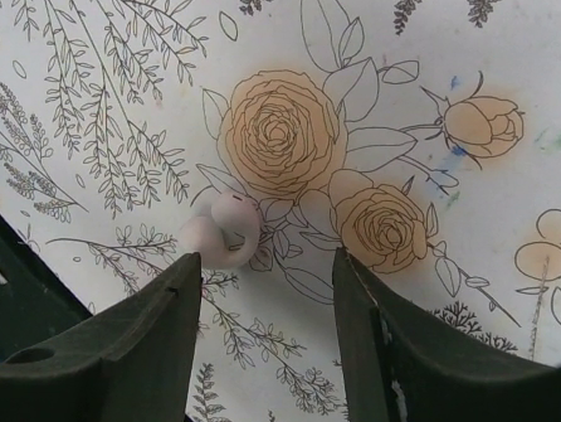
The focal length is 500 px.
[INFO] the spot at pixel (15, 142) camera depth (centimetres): 19.3
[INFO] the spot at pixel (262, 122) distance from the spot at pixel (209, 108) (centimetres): 1.9
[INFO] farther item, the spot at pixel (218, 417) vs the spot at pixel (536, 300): spot at pixel (218, 417)
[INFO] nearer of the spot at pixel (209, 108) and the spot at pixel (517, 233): spot at pixel (517, 233)
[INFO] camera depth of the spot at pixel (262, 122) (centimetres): 15.0
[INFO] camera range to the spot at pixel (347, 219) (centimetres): 14.9
